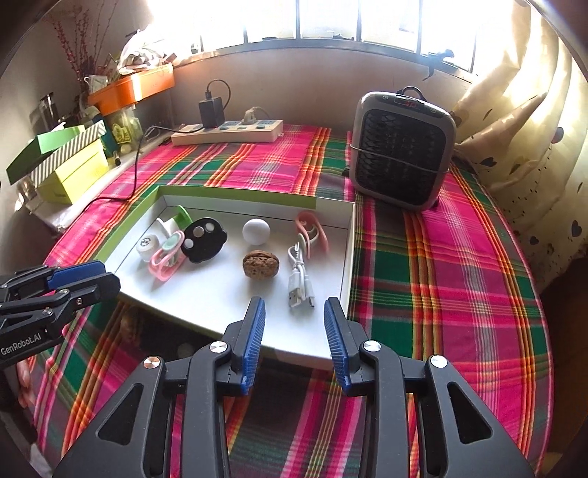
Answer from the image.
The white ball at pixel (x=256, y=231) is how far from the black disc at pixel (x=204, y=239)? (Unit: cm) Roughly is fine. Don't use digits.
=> Five centimetres
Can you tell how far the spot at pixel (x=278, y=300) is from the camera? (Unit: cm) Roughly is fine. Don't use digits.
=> Eighteen centimetres
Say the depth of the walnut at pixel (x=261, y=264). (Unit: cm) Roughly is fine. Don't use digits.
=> Seventeen centimetres
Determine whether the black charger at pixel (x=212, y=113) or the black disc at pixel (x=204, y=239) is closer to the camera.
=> The black disc
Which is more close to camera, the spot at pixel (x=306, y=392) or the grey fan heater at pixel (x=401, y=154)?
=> The spot at pixel (x=306, y=392)
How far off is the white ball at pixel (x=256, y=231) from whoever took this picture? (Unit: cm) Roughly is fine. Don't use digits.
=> Twenty centimetres
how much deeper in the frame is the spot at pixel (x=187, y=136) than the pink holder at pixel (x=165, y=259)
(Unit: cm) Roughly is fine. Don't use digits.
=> Twenty-three centimetres
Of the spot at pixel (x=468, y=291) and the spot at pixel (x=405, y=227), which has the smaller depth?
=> The spot at pixel (x=468, y=291)
